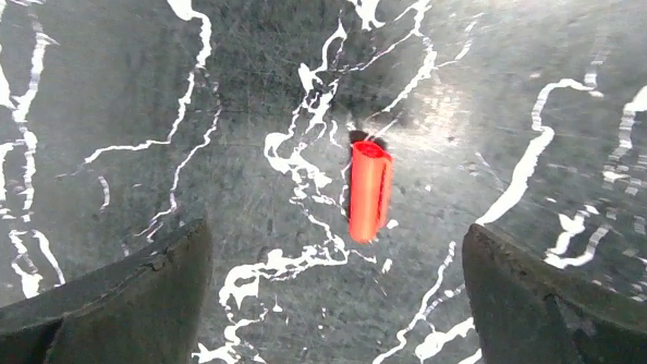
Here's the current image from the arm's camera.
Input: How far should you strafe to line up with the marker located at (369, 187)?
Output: 13 millimetres right
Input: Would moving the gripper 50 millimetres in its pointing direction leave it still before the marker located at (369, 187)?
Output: nope
